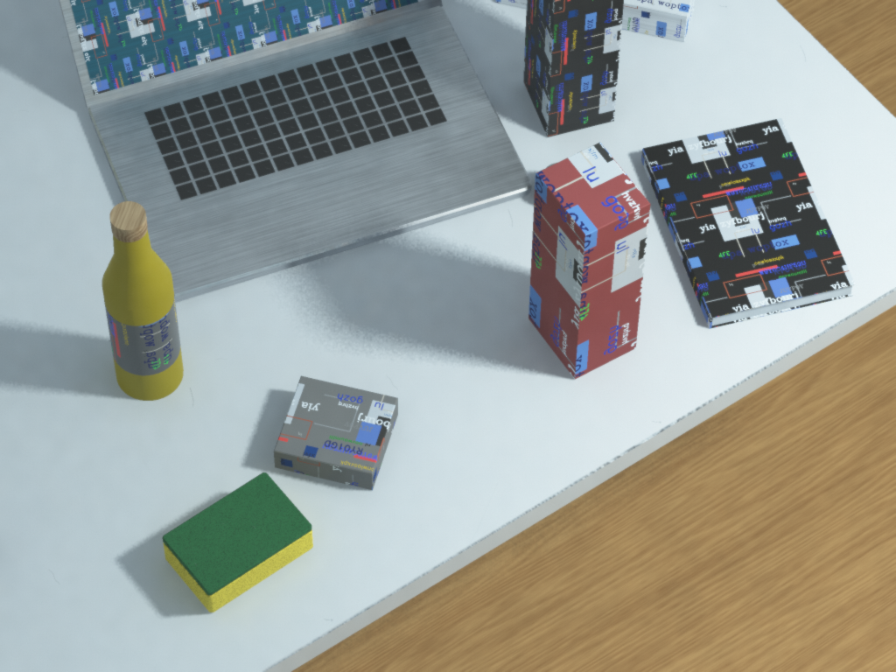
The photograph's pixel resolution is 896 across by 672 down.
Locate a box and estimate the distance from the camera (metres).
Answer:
(336, 432), 2.536 metres

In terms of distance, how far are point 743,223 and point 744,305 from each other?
3.65 inches

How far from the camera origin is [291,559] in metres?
2.488

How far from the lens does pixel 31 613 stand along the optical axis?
8.082 ft

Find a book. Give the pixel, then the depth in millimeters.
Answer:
(746, 223), 2680 millimeters

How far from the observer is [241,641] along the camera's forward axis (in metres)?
2.449

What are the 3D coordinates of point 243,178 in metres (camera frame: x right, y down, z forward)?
(-0.189, -0.146, 2.714)

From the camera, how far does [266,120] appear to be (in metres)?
2.753

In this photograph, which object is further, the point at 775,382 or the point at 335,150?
the point at 775,382

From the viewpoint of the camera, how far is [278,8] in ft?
9.143

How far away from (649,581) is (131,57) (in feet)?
2.799

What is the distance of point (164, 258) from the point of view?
266.1 cm

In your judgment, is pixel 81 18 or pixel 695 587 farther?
pixel 695 587

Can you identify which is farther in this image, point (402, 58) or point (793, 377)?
point (793, 377)

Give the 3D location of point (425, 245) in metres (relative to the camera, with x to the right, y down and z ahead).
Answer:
(-0.020, -0.083, 2.686)

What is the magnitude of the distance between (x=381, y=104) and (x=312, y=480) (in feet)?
1.361

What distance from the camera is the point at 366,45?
9.211ft

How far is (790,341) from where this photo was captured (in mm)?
2627

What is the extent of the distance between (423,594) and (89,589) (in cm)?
75.0
